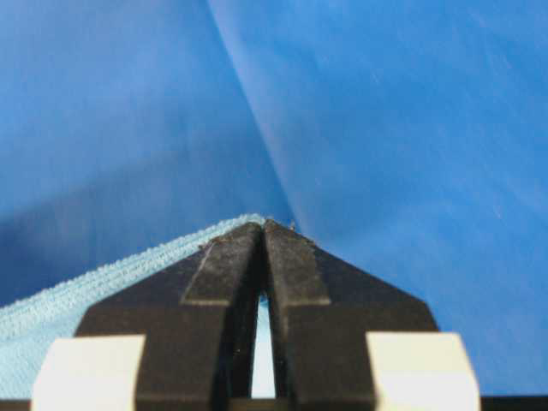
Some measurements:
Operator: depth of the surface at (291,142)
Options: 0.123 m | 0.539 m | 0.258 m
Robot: 0.258 m
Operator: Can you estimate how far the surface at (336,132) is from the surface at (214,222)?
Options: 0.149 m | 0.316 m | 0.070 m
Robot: 0.070 m
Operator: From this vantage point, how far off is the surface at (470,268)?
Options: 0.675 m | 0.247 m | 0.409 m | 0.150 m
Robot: 0.247 m
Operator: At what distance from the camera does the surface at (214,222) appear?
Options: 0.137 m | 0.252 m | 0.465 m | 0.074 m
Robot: 0.252 m
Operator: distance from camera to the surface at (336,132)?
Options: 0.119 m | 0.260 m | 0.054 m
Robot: 0.260 m
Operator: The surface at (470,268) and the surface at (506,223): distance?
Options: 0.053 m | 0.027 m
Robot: 0.027 m
